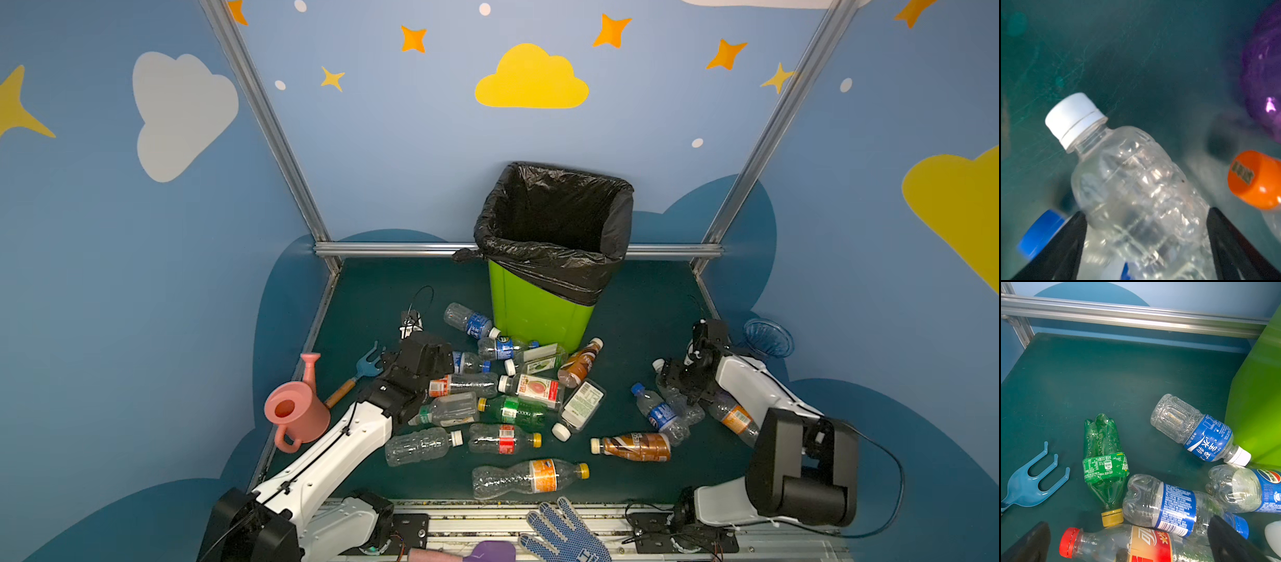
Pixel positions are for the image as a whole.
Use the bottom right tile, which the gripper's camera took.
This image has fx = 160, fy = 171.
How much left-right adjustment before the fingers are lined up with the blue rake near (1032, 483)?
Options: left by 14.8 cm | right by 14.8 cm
left by 14.8 cm

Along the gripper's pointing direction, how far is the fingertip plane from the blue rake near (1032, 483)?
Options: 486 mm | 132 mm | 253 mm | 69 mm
132 mm

